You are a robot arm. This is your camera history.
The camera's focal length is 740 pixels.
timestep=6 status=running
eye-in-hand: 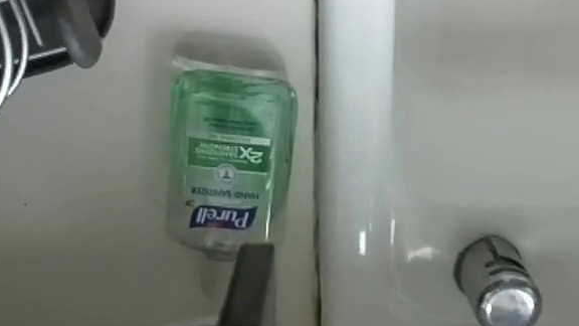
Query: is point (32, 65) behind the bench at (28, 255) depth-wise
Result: no
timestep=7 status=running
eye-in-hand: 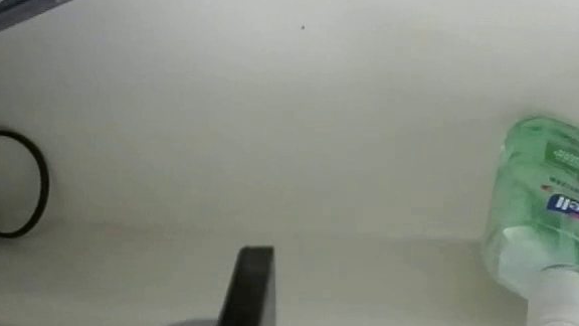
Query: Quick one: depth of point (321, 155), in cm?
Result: It's 43.3 centimetres away.
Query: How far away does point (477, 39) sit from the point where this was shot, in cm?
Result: Approximately 36.5 centimetres.
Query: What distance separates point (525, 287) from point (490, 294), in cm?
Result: Estimated: 9.7 centimetres.
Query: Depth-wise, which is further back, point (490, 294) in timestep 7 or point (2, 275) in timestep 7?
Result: Point (2, 275) in timestep 7.
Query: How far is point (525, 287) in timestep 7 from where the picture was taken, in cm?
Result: 30.3 centimetres from the camera.
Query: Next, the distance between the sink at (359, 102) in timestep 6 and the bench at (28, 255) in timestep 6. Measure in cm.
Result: About 23.6 centimetres, straight-line.
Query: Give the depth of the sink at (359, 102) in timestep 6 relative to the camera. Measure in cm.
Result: Its depth is about 44.2 centimetres.
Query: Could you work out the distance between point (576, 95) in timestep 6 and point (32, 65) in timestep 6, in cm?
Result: Just about 35.2 centimetres.
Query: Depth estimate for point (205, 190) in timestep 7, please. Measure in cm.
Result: Roughly 47.6 centimetres from the viewpoint.
